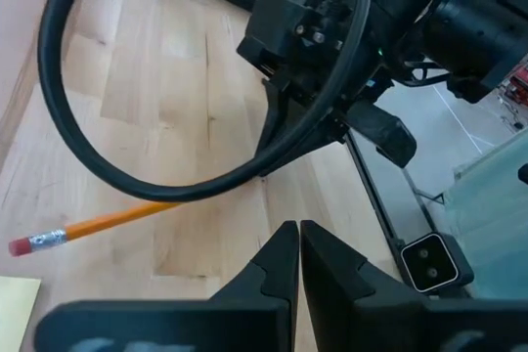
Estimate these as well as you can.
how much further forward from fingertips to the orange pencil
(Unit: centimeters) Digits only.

5.2

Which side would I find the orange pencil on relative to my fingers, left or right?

left

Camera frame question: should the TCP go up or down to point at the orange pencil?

down

